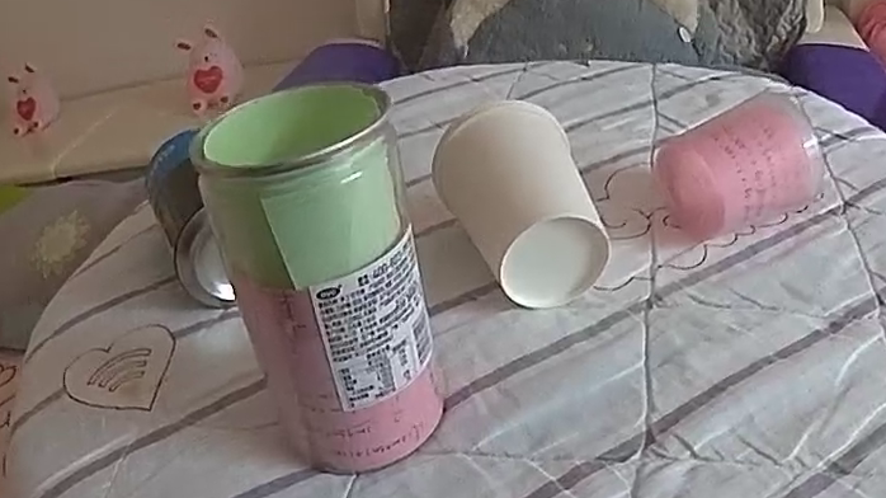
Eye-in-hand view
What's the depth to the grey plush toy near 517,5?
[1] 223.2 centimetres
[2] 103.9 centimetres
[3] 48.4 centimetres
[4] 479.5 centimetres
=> [2] 103.9 centimetres
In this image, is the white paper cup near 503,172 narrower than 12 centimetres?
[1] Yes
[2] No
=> [1] Yes
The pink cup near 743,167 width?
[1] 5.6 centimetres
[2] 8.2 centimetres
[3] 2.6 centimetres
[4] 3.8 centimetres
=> [1] 5.6 centimetres
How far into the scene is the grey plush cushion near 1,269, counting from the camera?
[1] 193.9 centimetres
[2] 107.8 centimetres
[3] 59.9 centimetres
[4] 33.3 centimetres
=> [2] 107.8 centimetres
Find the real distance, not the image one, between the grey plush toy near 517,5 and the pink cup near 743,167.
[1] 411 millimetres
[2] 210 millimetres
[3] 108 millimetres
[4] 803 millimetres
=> [4] 803 millimetres
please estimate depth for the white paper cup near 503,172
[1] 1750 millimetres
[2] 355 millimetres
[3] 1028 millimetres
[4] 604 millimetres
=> [2] 355 millimetres
